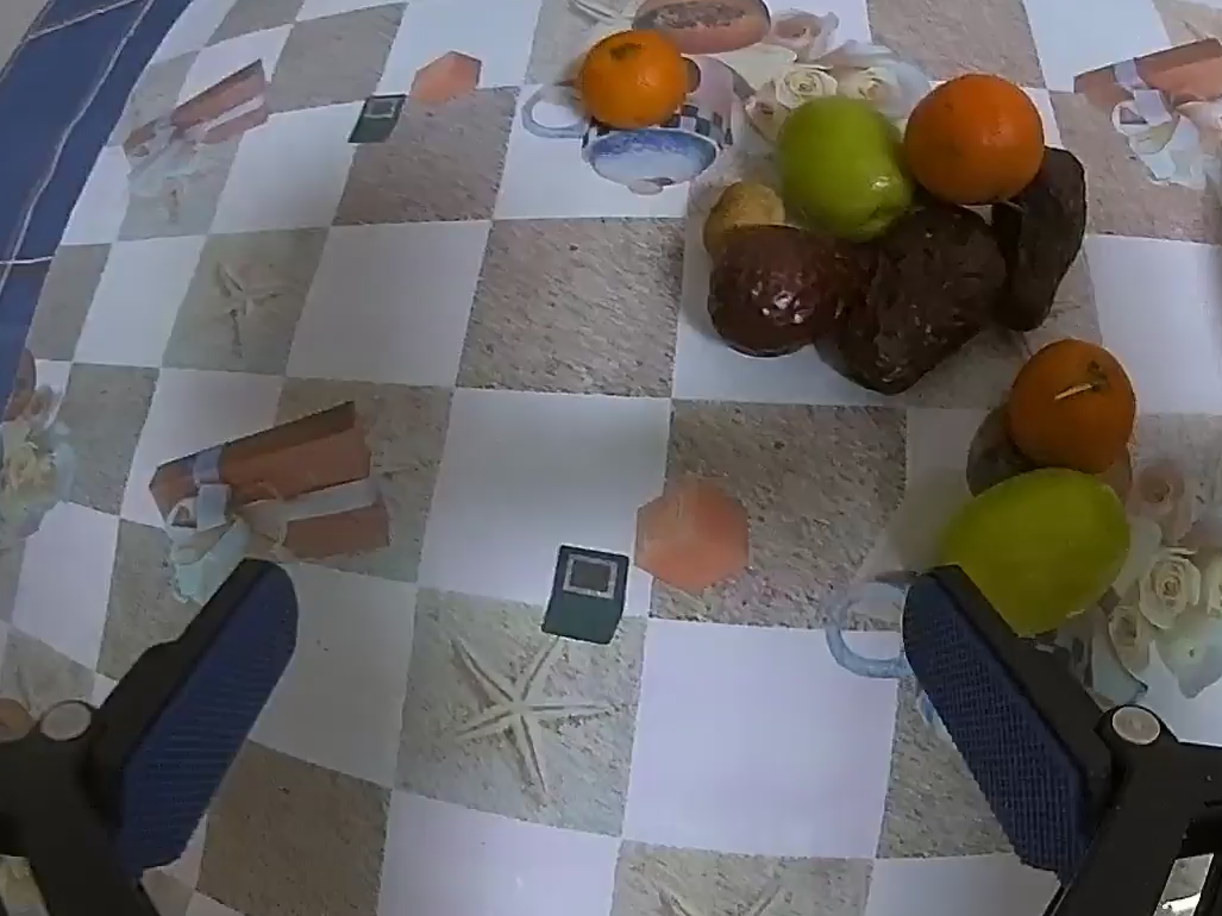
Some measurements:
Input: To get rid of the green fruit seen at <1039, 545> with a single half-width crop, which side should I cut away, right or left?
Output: right
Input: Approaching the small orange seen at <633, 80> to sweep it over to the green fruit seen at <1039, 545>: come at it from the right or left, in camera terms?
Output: left
